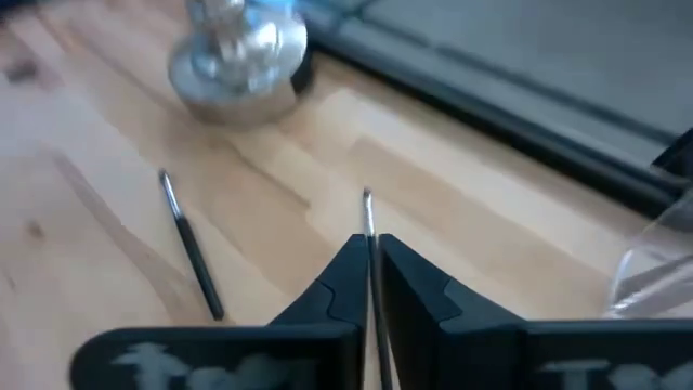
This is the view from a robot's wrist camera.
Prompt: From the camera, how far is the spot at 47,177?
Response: From the viewpoint of this photo, the spot at 47,177 is 11.6 in away.

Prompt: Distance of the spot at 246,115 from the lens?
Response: Looking through the camera, the spot at 246,115 is about 11.4 in away.

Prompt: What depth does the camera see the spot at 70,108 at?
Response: From the lens, the spot at 70,108 is about 13.5 in away.

